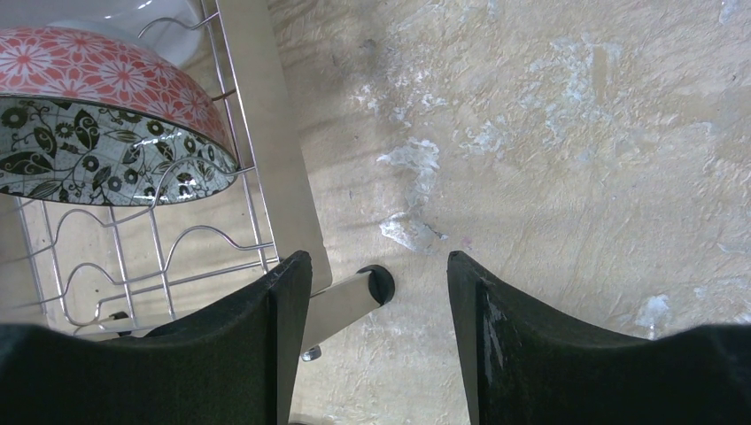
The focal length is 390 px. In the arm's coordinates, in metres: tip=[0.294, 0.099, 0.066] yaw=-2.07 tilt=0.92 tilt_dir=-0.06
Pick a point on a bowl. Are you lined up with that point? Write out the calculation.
Bowl: at (113, 126)
Going straight down, the gripper lands at: (432, 240)
Gap right in the picture ≈ -0.155 m
Gap up in the picture ≈ 0.060 m
Picture right, in the arm's axes = (cos(yaw), sin(yaw)) = (cos(-2.07), sin(-2.07)) = (-0.479, -0.878)
Picture up, in the arm's axes = (-sin(yaw), cos(yaw)) = (0.878, -0.479)
Move = gap right * picture right + gap up * picture up = -0.155 * (-0.479, -0.878) + 0.060 * (0.878, -0.479) = (0.127, 0.107) m
Target = tip + move = (0.294, 0.099) + (0.127, 0.107) = (0.421, 0.206) m
Length of the move = sqrt(0.127^2 + 0.107^2) = 0.166 m
Lined up (within 0.02 m)? 0.166 >= 0.02, so no
